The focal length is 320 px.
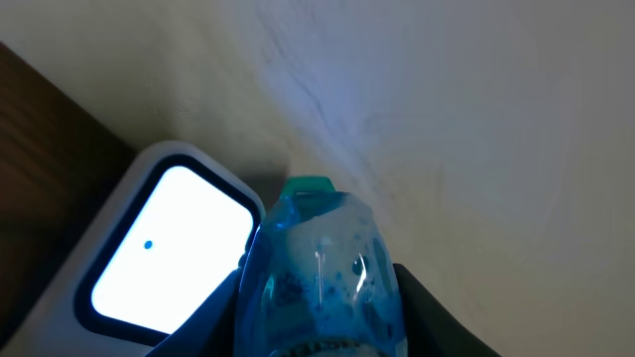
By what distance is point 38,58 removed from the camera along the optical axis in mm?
187

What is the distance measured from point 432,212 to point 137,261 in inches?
7.46

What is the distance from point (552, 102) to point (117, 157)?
270 millimetres

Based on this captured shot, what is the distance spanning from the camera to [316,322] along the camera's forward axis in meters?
0.066

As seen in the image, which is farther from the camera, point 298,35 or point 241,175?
point 241,175

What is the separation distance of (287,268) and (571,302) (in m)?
0.339

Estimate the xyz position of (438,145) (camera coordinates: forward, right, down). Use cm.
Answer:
(19.5, 7.5, -1.9)

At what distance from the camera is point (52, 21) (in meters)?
0.171

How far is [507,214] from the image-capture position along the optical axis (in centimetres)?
22.7

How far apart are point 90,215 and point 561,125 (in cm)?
28.0

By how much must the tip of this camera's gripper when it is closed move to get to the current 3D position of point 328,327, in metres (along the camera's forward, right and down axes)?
(-0.029, 0.003, -0.004)

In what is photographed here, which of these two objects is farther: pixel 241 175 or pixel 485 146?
pixel 241 175

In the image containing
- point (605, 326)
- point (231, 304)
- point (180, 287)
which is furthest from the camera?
point (605, 326)

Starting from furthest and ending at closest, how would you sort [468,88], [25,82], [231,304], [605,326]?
[605,326], [25,82], [468,88], [231,304]

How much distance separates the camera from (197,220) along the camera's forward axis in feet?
0.523

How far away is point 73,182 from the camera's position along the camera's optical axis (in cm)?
19.5

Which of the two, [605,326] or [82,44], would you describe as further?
[605,326]

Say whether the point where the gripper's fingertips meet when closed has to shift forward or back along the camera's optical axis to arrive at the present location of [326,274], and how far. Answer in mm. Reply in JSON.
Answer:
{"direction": "back", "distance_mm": 24}

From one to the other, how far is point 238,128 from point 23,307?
0.143 m

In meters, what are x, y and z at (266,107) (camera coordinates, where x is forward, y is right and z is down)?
(0.192, -0.029, -0.041)

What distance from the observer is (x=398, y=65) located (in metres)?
0.166

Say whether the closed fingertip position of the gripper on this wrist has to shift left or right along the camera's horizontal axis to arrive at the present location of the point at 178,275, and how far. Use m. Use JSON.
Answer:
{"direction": "left", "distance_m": 0.063}

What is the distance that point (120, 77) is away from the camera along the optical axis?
190mm

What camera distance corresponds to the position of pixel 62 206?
0.609 feet

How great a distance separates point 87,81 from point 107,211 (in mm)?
105

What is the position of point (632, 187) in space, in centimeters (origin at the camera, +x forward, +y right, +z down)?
(19.9, 19.8, 0.7)

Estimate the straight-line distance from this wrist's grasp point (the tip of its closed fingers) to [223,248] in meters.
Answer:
0.087
